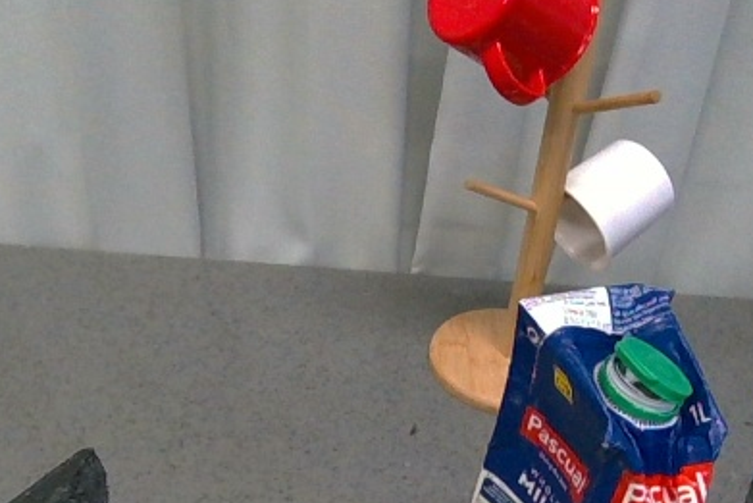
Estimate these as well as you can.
What is the current distance between the fingertips and the red cup located at x=515, y=8? (in mm) No need to be exact. Number only. Answer: 357
